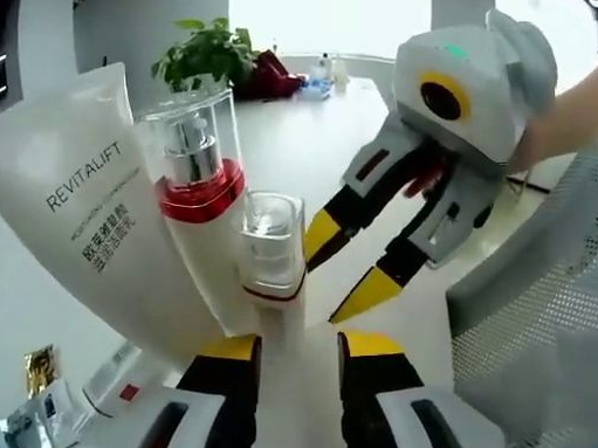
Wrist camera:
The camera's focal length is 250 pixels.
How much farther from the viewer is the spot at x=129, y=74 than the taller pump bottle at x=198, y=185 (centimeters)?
About 187.6 cm.
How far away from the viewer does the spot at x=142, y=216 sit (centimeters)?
About 7.5 cm.
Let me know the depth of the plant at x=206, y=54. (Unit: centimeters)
About 59.7 cm.
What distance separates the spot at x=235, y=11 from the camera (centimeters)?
About 158.4 cm.
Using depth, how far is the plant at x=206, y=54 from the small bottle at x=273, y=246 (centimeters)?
About 78.2 cm.
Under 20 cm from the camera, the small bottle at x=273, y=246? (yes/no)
Yes.
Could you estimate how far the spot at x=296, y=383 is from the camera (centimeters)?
About 14.9 cm.
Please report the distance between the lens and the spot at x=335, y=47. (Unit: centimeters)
About 174.4 cm.
